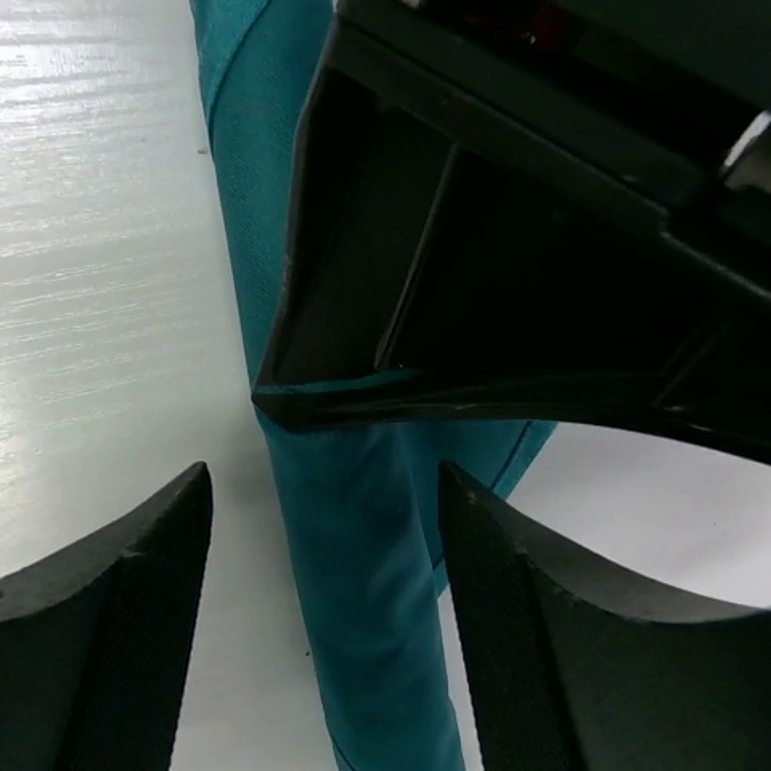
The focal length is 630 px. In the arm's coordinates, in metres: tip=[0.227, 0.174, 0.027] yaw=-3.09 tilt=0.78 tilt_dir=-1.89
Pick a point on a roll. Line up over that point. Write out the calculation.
Roll: pixel (357, 627)
Going straight down, the gripper lands at: (321, 474)
Gap right in the picture ≈ 0.009 m
Gap up in the picture ≈ -0.040 m
Picture right, in the arm's axes = (cos(yaw), sin(yaw)) = (cos(-3.09), sin(-3.09)) = (-0.999, -0.052)
Picture up, in the arm's axes = (-sin(yaw), cos(yaw)) = (0.052, -0.999)
Move = gap right × picture right + gap up × picture up = 0.009 × (-0.999, -0.052) + (-0.040) × (0.052, -0.999) = (-0.011, 0.039) m
Target = tip + move = (0.227, 0.174) + (-0.011, 0.039) = (0.216, 0.213) m
Distance to move = √((-0.011)² + 0.039²) = 0.041 m
Lined up already (within 0.02 m)? 0.041 ≥ 0.02, so no
